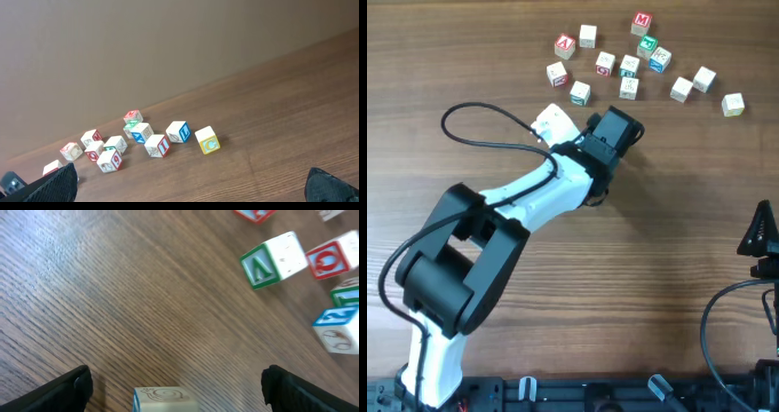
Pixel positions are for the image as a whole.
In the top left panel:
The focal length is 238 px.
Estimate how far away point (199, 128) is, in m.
0.464
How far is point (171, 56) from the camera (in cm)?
60.2
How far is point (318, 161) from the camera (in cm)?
30.2
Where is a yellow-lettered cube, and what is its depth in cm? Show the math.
Pixel: (205, 140)
Opposite edges: (202, 128), (212, 152)
Span in pixels = sqrt((212 - 202)^2 + (152 - 128)^2) = 26 px
Actual span: about 4.2 cm
Distance from the camera = focal length * actual span / span in pixels = 238 * 4.2 / 26 = 38.4 cm
